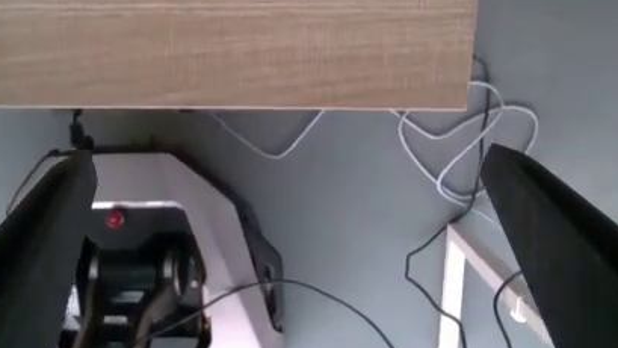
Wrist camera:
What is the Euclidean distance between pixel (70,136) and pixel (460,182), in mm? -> Approx. 811 millimeters.
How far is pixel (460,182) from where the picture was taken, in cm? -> Approx. 104.0 centimeters.
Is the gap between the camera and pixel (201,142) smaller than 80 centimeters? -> No.
